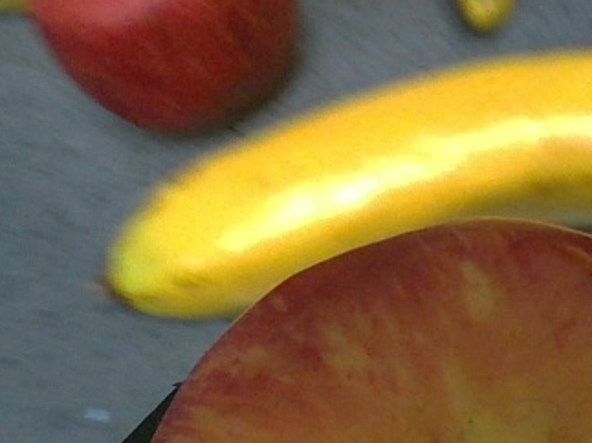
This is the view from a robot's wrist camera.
Depth-wise, the point at <330, 101> exceeds the point at <552, 205> by 57 millimetres.
The point at <306, 286> has a depth from the camera of 69 millimetres.
Measured in 3D, the distance from the point at <306, 286> to the point at <552, 205> is 112 millimetres.
Between the point at <559, 310> and the point at <404, 211>, the distance is 102 millimetres.
